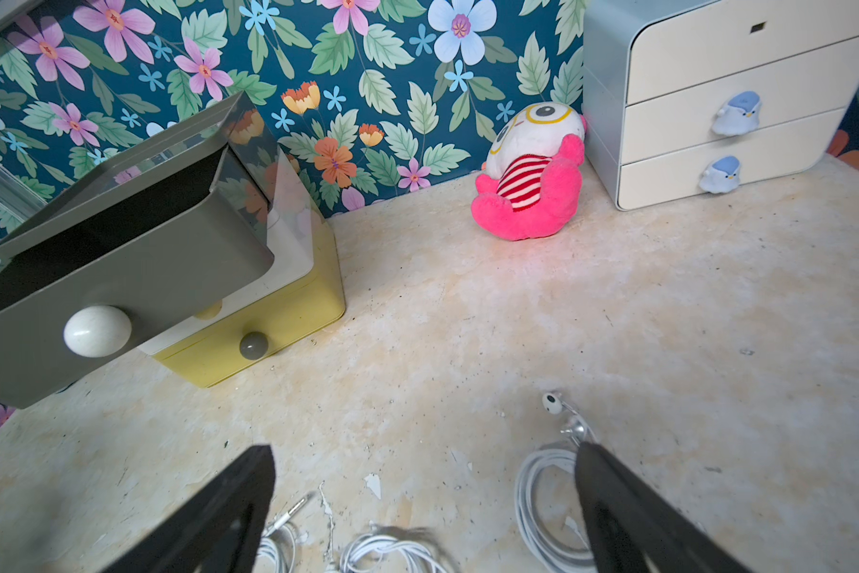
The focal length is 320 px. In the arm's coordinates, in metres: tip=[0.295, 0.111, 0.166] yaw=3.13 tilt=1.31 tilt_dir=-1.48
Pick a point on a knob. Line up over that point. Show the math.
Knob: pixel (97, 329)
Where the gripper would land: (509, 562)
Gap right in the image ≈ -0.193 m
Gap up in the image ≈ 0.082 m
Image right, in the arm's axes = (cos(yaw), sin(yaw)) = (cos(3.13), sin(3.13)) = (-1.000, 0.012)
Image up, in the arm's axes = (-sin(yaw), cos(yaw)) = (-0.012, -1.000)
Move = gap right · image right + gap up · image up = -0.193 · (-1.000, 0.012) + 0.082 · (-0.012, -1.000) = (0.192, -0.084) m
Goal = tip + move = (0.295, 0.111) + (0.192, -0.084) = (0.487, 0.027) m
Distance to move = √(0.192² + (-0.084)²) = 0.210 m
Already lined up (within 0.02 m)? 0.210 ≥ 0.02, so no
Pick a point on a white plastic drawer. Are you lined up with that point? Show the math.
White plastic drawer: pixel (780, 150)
Where the gripper would land: (509, 562)
Gap right in the image ≈ 0.308 m
Gap up in the image ≈ 0.262 m
Image right, in the arm's axes = (cos(yaw), sin(yaw)) = (cos(3.13), sin(3.13)) = (-1.000, 0.012)
Image up, in the arm's axes = (-sin(yaw), cos(yaw)) = (-0.012, -1.000)
Move = gap right · image right + gap up · image up = 0.308 · (-1.000, 0.012) + 0.262 · (-0.012, -1.000) = (-0.311, -0.258) m
Goal = tip + move = (0.295, 0.111) + (-0.311, -0.258) = (-0.016, -0.147) m
Distance to move = √((-0.311)² + (-0.258)²) = 0.404 m
Lined up (within 0.02 m)? 0.404 ≥ 0.02, so no
